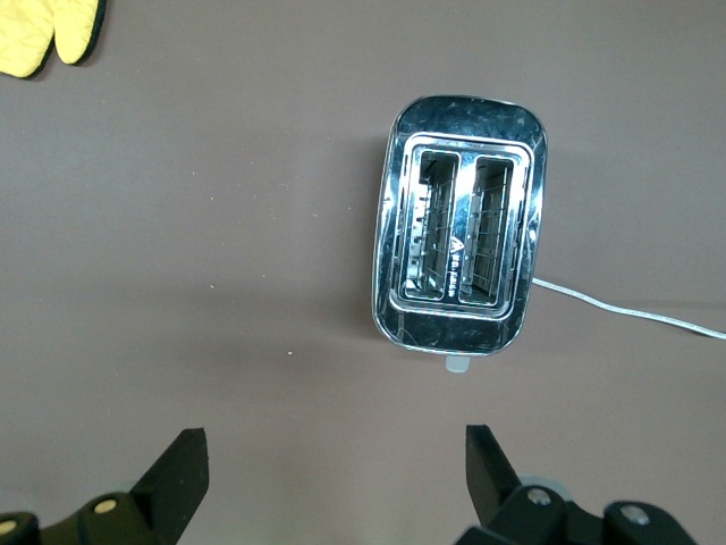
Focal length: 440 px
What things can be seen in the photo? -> There is a shiny toaster with a white cord, part of a yellow and black mitt or glove, and two black gripper fingers on a grey-brown surface.
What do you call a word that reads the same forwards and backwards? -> It is called a palindrome.
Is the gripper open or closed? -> It is open.
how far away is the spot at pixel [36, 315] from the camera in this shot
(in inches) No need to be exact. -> 24 inches
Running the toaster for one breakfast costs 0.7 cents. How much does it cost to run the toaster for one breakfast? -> It costs 0.7 cents.
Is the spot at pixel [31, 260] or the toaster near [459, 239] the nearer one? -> the toaster near [459, 239]
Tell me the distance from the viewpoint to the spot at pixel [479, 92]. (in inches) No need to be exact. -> 23 inches
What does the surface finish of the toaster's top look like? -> It is shiny and reflective, like polished metal.
